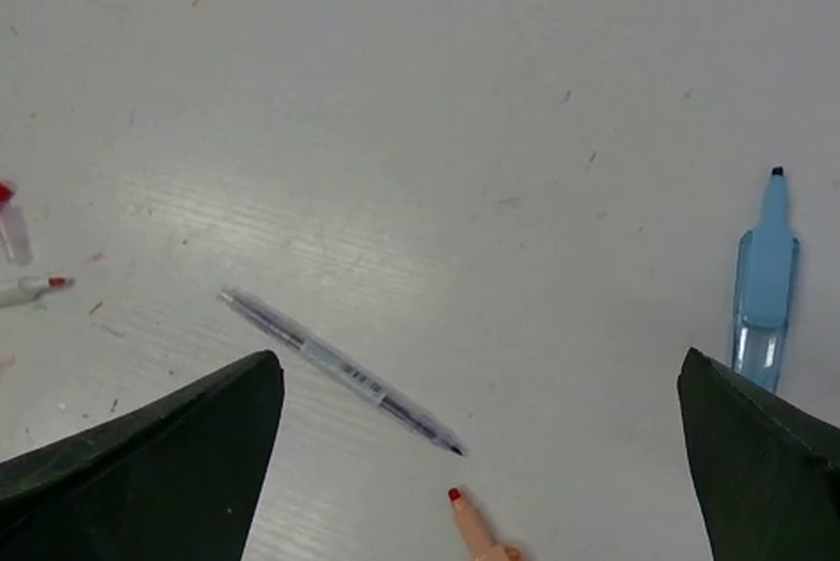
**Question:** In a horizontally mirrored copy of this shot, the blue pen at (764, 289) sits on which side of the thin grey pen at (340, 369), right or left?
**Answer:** left

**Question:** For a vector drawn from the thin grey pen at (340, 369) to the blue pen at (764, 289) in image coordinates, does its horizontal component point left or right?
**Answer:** right

